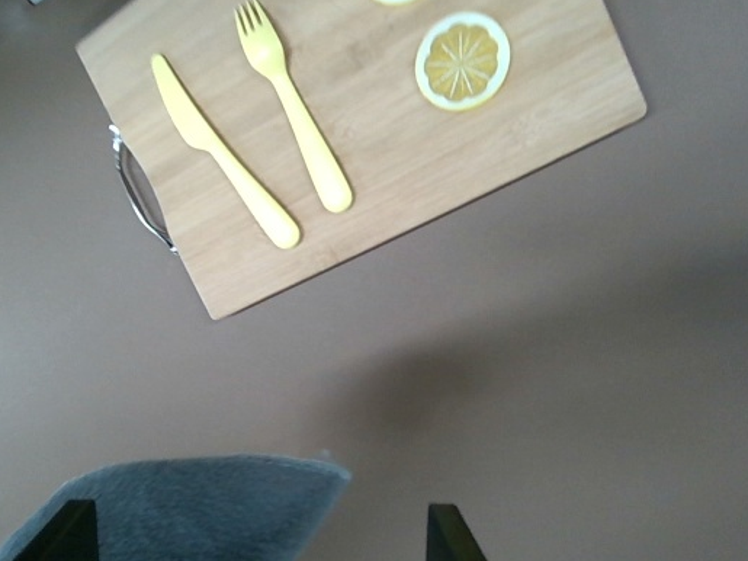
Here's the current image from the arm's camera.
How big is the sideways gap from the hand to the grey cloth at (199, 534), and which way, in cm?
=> Left: 2.4 centimetres
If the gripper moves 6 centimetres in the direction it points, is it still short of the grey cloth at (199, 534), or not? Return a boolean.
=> False
